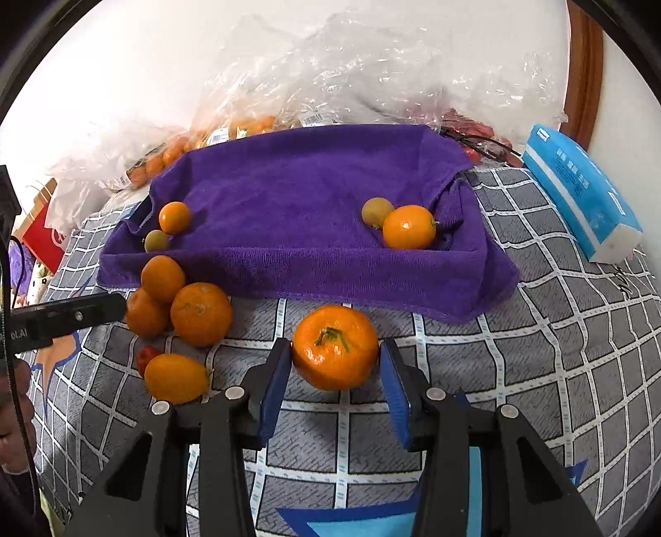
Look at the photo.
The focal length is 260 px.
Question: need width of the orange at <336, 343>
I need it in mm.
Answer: Approx. 39 mm.

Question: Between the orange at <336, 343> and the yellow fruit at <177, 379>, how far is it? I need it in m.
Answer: Approx. 0.093 m.

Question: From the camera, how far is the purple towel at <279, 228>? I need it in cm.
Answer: Approx. 20.4 cm.

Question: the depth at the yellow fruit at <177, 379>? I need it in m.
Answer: Approx. 0.115 m.

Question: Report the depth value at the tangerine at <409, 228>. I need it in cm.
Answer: Approx. 15.2 cm.

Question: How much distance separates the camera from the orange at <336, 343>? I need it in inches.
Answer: Approx. 4.3 in.

